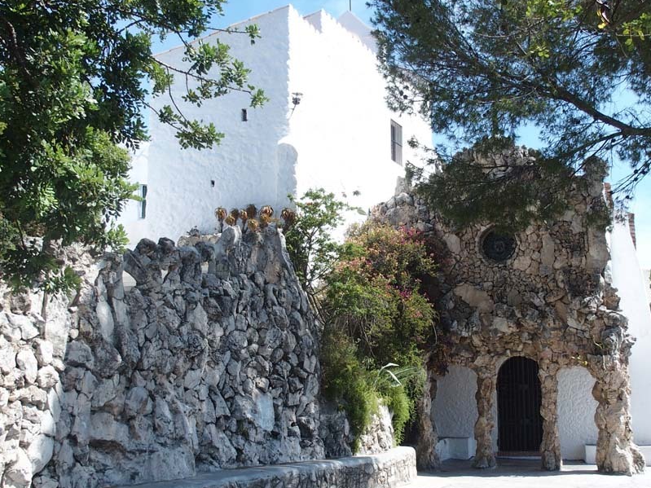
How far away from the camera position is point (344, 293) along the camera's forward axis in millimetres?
12210

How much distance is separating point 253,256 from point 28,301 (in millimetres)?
4129

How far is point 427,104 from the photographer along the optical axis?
11.0m

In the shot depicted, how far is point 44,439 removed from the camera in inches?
267

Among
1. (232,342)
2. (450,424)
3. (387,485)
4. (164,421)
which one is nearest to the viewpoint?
(164,421)

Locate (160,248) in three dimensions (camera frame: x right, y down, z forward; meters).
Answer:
(-1.90, 0.06, 8.85)

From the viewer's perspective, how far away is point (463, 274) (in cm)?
1538

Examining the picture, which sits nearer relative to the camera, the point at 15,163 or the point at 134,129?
the point at 15,163

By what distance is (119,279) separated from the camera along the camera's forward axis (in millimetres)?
8052

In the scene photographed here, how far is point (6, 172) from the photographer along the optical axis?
5309 millimetres

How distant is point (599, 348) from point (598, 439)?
6.35 ft

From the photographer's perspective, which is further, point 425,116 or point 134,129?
point 425,116

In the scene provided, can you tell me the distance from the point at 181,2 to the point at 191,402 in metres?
4.50

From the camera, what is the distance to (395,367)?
1325 centimetres

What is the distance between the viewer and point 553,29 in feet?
29.5

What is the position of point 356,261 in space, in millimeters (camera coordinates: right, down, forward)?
(552, 318, 13112)

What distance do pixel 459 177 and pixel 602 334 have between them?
5266 mm

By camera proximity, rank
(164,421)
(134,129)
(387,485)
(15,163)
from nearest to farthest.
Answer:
1. (15,163)
2. (134,129)
3. (164,421)
4. (387,485)

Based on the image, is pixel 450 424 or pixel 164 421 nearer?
pixel 164 421

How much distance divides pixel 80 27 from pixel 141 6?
528 millimetres

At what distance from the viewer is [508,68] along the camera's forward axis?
33.4 ft

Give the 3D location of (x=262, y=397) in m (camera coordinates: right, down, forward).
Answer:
(-0.83, 2.05, 10.02)

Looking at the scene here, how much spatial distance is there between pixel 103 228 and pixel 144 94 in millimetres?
1261
